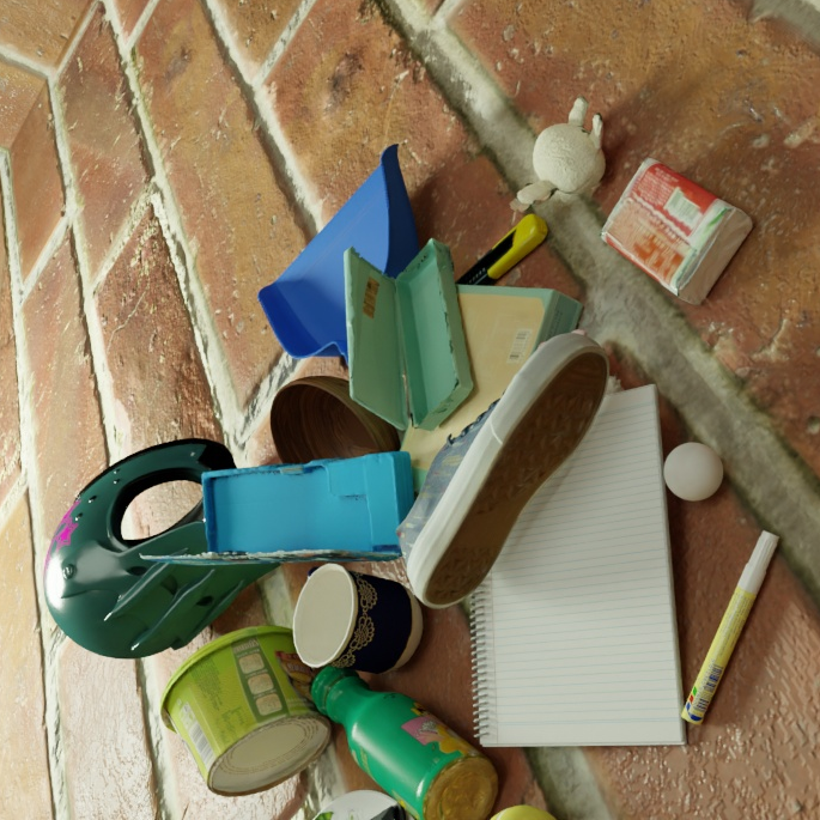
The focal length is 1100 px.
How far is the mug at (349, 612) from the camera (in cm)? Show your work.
Edge pixels: (292, 618), (423, 618)
Real span ≈ 11.4 cm
Apparent span = 423 - 292 = 131 px
Distance = focal length · real span / apparent span = 1100 · 11.4 / 131 = 95.7 cm
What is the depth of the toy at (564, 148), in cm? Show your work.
Edge pixels: (581, 97), (542, 202)
Real span ≈ 9.8 cm
Apparent span = √((581 - 542)² + (202 - 97)²) = 112 px
Distance = focal length · real span / apparent span = 1100 · 9.8 / 112 = 96.2 cm
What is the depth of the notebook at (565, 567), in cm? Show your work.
Edge pixels: (610, 391), (633, 745)
Real span ≈ 26.0 cm
Apparent span = √((633 - 610)² + (745 - 391)²) = 355 px
Distance = focal length · real span / apparent span = 1100 · 26.0 / 355 = 80.6 cm
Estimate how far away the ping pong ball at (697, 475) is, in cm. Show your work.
Edge pixels: (662, 471), (724, 471)
Real span ≈ 4.3 cm
Apparent span = 724 - 662 = 62 px
Distance = focal length · real span / apparent span = 1100 · 4.3 / 62 = 76.3 cm
